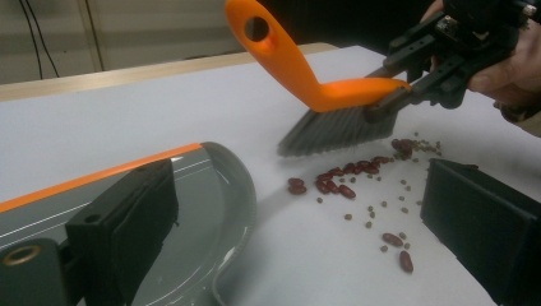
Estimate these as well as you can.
What depth does the camera see the hand brush at 332,96 at? Report lengths in cm. Just the number. Answer: 21.9
Checking: how far is point 502,176 from my camera right now? Report lengths in cm. Just the number. Answer: 30.6
Can you tell me whether point 100,18 or point 525,63 is closer to the camera? Answer: point 525,63
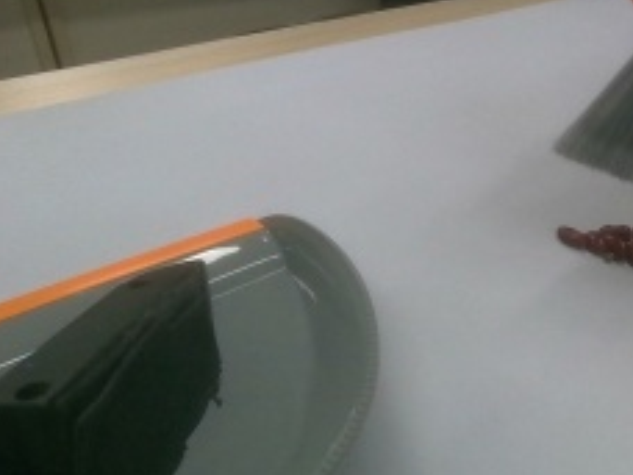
What depth does the camera see point 123,251 at? Report lengths in cm. Just the number. Answer: 27.1
Checking: how far is the grey dustpan at 292,318 from my camera right now? Report lengths in cm. Just the number. Answer: 23.3
Can you tell me whether point 456,62 or point 115,418 is closer to the camera? Answer: point 115,418
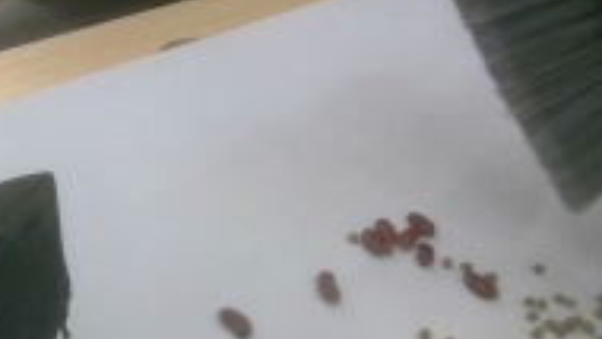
What depth does the camera see point 87,185 at? Report lengths in cm. Just the number. Answer: 34.0
Checking: how far is the brush at 571,55 from my camera right now? Report lengths in cm. Just the number. Answer: 26.4
Can you tell me whether point 302,128 or point 49,248 is closer to the camera? Answer: point 49,248
